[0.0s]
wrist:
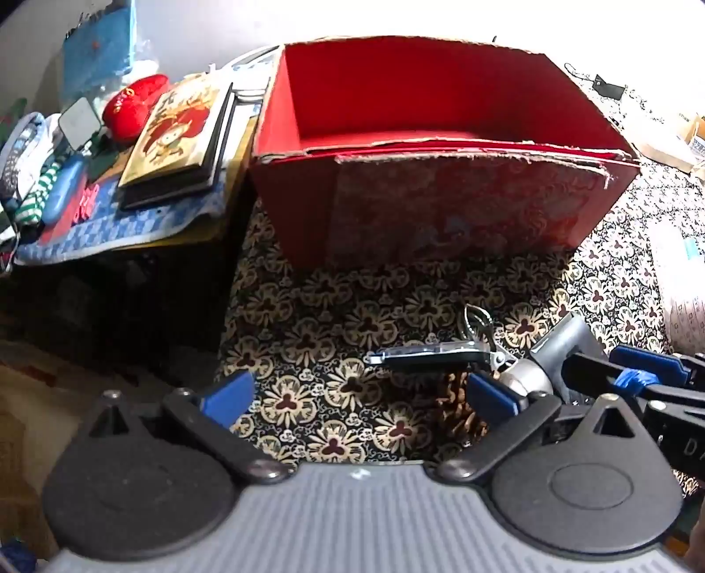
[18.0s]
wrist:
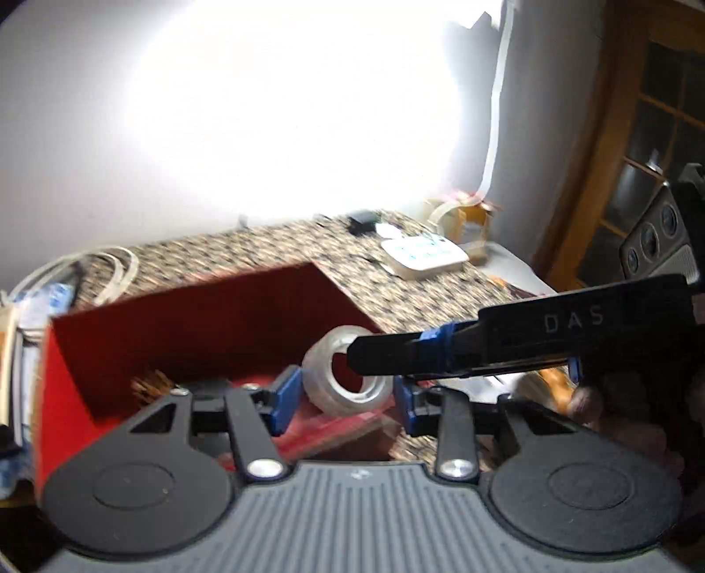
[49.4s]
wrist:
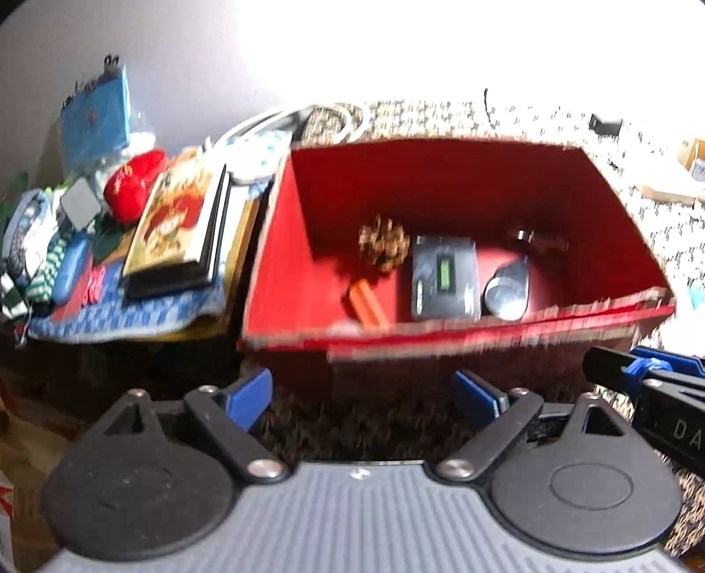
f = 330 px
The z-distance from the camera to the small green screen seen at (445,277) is 29.6 centimeters.
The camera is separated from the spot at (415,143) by 26.1 centimeters.
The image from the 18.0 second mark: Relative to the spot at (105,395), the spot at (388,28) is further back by 28.7 centimeters.
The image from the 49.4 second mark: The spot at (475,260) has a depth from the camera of 30.2 centimeters.
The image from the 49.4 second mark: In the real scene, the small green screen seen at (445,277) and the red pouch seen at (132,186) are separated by 50.9 centimeters, point to point.
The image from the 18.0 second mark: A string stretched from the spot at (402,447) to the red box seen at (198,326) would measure 24.1 centimeters.
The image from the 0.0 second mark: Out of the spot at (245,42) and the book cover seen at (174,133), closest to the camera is the book cover seen at (174,133).
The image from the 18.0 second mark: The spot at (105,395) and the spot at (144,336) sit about 9.1 centimeters from each other.
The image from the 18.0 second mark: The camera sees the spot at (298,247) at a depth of 61.7 centimeters.
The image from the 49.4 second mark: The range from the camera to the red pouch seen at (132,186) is 42.5 centimeters.
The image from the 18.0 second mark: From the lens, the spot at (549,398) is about 31.9 centimeters away.
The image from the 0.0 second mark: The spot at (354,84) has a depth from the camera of 29.8 centimeters.
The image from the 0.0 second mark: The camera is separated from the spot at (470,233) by 24.8 centimeters.
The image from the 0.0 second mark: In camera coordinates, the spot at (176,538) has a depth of 3.5 centimeters.
